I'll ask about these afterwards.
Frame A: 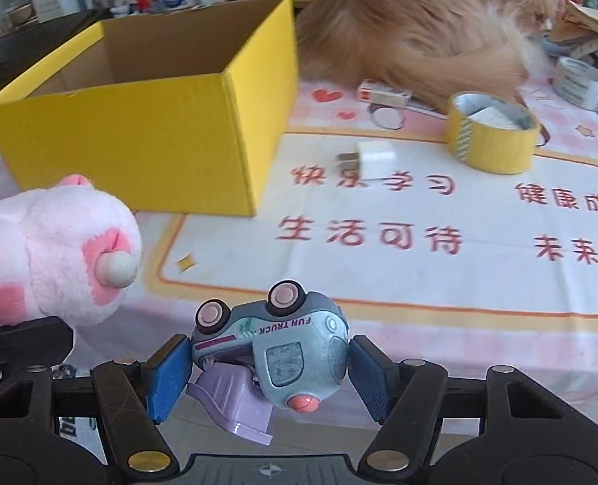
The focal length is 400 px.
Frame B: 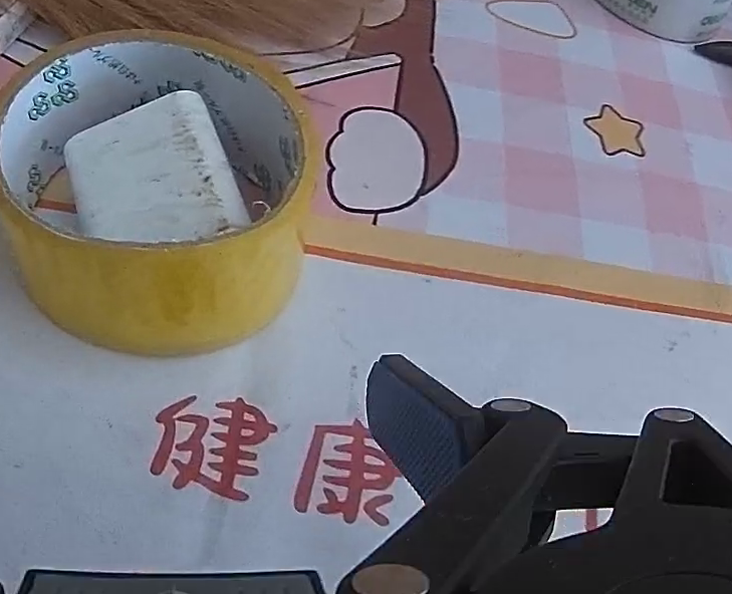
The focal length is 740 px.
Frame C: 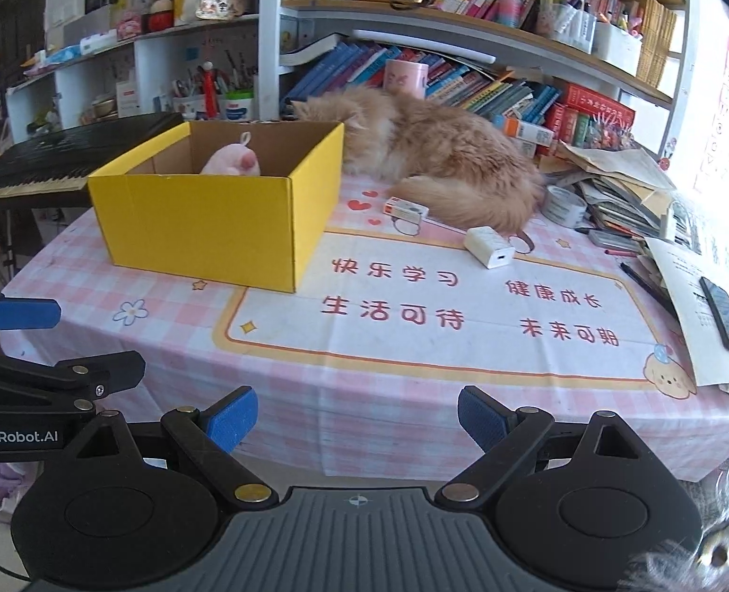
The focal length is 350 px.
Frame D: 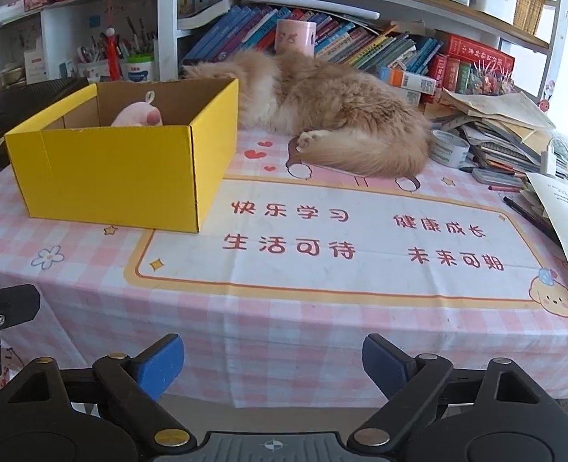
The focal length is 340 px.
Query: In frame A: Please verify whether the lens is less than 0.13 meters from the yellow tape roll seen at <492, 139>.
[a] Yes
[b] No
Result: [b] No
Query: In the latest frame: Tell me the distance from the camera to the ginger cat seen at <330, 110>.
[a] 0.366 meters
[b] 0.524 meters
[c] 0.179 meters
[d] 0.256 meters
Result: [b] 0.524 meters
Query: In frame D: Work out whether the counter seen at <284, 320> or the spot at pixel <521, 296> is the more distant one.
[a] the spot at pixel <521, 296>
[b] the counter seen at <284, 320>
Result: [a] the spot at pixel <521, 296>
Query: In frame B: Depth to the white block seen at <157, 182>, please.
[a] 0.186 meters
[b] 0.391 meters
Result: [a] 0.186 meters
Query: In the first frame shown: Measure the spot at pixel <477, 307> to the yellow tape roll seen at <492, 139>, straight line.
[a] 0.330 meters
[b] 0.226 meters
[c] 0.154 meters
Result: [c] 0.154 meters
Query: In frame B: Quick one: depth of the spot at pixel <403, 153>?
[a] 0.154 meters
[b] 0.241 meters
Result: [b] 0.241 meters
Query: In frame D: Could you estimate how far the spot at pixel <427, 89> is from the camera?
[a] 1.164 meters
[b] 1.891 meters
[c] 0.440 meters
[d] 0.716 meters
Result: [d] 0.716 meters
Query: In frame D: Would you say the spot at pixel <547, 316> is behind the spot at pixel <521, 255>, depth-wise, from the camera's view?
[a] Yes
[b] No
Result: [b] No
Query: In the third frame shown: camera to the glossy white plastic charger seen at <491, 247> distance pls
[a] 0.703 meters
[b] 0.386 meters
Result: [b] 0.386 meters
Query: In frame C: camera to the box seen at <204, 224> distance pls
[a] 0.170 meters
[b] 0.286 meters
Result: [b] 0.286 meters
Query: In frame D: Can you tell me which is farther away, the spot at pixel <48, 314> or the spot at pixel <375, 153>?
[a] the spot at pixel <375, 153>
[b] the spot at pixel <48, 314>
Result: [a] the spot at pixel <375, 153>
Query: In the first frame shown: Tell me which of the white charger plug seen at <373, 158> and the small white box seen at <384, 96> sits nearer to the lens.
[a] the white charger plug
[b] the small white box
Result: [a] the white charger plug
